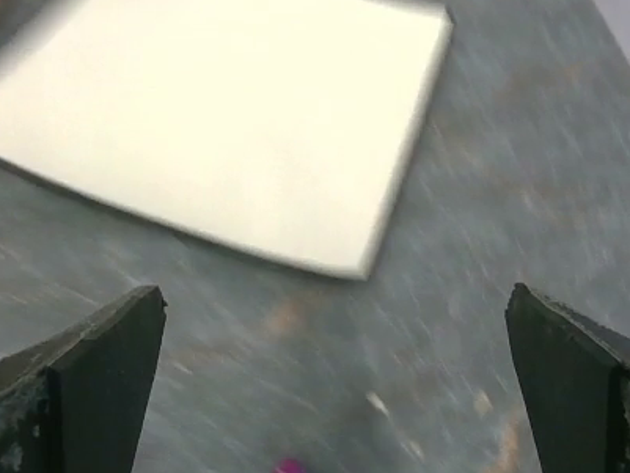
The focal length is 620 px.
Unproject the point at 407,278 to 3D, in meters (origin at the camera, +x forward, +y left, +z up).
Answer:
(0.302, -0.046, -0.021)

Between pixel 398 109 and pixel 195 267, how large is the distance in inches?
5.63

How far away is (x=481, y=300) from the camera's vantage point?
301 mm

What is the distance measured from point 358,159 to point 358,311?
0.081 meters

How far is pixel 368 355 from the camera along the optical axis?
0.910ft

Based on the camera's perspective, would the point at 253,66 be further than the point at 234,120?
Yes

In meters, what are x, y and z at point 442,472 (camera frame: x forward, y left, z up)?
(0.254, -0.053, -0.098)

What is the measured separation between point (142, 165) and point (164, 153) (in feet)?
0.043

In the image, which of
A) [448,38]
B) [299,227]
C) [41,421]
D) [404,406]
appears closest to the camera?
[41,421]

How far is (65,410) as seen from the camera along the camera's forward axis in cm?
10.0

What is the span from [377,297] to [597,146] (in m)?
0.187

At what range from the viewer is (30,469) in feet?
0.294

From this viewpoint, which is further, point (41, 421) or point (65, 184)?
point (65, 184)

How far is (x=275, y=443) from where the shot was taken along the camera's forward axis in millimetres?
251

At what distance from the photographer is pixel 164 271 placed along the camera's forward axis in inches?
11.28

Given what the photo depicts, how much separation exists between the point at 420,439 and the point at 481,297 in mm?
79

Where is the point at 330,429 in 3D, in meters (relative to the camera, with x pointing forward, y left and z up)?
(0.257, -0.007, -0.080)

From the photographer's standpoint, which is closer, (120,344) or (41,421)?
(41,421)

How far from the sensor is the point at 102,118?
31.1cm

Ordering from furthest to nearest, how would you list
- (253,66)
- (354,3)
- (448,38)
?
(448,38) → (354,3) → (253,66)

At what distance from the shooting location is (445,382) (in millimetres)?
275

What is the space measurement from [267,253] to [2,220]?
0.125 meters

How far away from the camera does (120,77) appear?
0.329 metres
